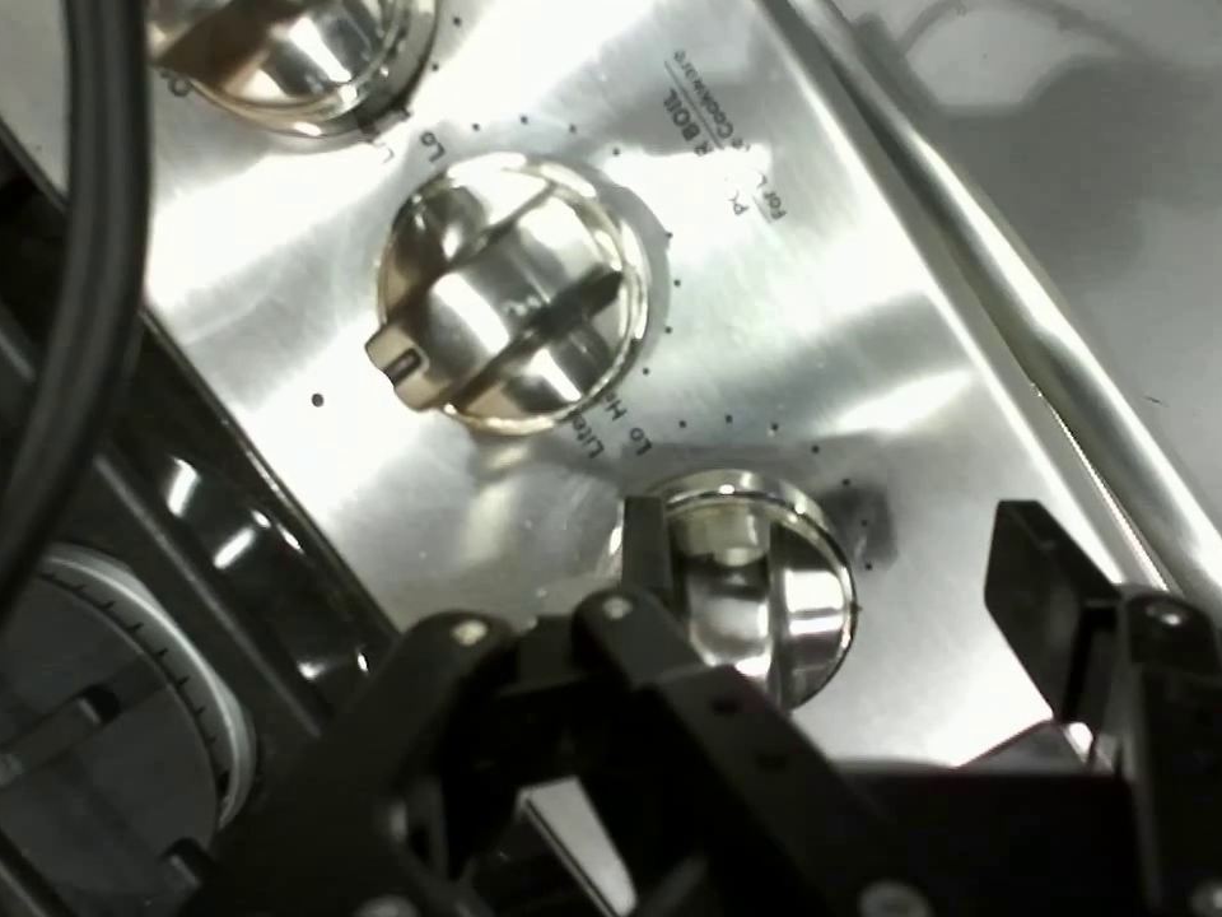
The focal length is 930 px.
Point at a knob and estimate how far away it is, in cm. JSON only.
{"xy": [502, 345], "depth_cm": 16.4}
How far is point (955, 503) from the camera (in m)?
0.193
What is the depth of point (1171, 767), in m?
0.087
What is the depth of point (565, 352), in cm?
17.3
